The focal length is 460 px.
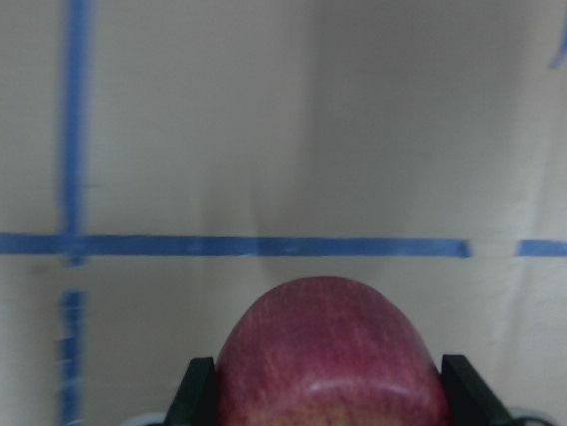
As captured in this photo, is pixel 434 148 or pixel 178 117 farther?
pixel 434 148

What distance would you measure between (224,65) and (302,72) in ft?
0.123

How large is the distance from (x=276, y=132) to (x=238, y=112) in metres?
0.020

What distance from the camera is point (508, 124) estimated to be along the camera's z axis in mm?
247

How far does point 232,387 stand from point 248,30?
15.5 centimetres

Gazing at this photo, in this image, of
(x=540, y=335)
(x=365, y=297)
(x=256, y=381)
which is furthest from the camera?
(x=540, y=335)

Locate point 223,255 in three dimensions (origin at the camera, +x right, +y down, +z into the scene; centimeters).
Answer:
(-3.0, 2.1, 23.1)

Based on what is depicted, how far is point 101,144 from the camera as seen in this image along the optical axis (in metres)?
0.208

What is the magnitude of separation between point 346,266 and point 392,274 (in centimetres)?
2.7

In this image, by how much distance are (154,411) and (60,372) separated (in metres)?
0.051

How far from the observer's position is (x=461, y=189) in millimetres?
250

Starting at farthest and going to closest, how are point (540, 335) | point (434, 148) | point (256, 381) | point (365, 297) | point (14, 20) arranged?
point (540, 335)
point (434, 148)
point (14, 20)
point (365, 297)
point (256, 381)

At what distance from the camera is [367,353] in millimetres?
125

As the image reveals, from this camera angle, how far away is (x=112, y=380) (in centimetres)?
23.3

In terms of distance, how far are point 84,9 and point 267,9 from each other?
79 millimetres

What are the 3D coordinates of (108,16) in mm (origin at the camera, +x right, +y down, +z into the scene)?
(-75, -84, 197)

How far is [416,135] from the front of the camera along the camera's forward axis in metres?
0.238

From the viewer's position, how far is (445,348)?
0.270m

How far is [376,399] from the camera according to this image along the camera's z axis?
11.9cm

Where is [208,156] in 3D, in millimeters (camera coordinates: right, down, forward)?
(-36, -27, 219)

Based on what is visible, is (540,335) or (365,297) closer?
(365,297)

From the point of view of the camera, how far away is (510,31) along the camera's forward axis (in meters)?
0.236

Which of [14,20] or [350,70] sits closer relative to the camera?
[14,20]
